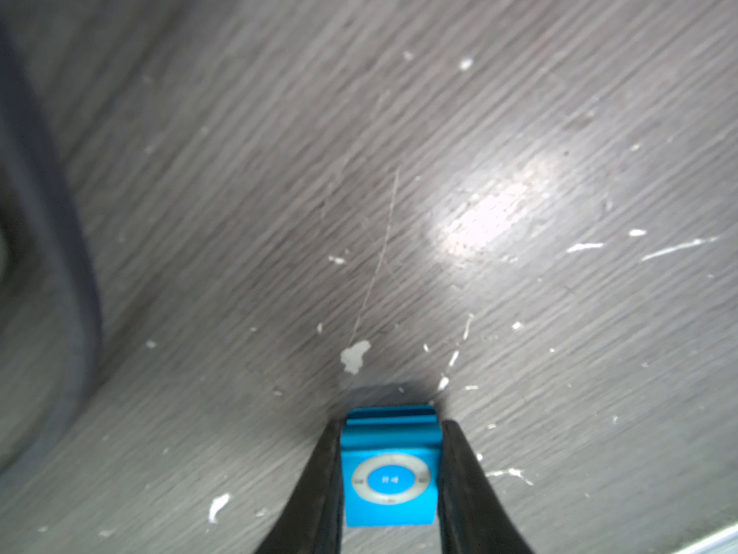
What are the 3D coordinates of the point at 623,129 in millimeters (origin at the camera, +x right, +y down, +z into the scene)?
(54, -29, 61)

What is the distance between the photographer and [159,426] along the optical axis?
8.6 centimetres

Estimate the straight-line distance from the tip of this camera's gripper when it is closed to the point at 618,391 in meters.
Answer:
0.077

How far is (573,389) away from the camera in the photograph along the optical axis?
0.313ft

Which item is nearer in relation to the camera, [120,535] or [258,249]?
[258,249]

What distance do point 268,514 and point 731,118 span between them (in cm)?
16.2

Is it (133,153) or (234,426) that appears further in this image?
(234,426)

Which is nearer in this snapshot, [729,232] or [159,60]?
[159,60]

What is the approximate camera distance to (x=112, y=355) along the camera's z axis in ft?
0.244

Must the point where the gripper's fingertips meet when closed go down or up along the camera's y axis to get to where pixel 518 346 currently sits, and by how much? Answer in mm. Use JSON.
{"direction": "up", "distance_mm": 29}

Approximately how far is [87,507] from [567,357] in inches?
5.80

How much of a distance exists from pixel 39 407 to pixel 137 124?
70 millimetres

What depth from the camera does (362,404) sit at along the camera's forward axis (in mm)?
90

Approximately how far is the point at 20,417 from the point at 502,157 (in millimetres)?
124

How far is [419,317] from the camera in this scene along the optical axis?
3.07 inches

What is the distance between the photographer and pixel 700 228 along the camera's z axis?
0.239 feet

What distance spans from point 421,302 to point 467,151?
34mm

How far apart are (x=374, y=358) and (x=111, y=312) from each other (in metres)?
0.059

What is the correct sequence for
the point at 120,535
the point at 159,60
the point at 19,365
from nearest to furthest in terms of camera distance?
the point at 159,60 → the point at 19,365 → the point at 120,535

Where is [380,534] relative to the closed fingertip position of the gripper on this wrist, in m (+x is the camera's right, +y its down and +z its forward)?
(-0.001, 0.046, 0.026)

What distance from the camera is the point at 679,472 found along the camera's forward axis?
0.124m

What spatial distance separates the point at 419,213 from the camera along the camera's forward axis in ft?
0.216

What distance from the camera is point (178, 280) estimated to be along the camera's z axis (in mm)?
68

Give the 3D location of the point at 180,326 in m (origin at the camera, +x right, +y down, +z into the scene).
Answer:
(-0.042, 0.010, 0.073)

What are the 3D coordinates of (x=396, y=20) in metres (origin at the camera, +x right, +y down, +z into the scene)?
(0.005, -0.040, 0.050)

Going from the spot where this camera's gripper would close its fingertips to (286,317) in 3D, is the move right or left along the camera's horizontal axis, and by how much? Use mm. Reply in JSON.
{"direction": "left", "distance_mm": 25}

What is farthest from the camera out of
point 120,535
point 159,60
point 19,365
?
point 120,535
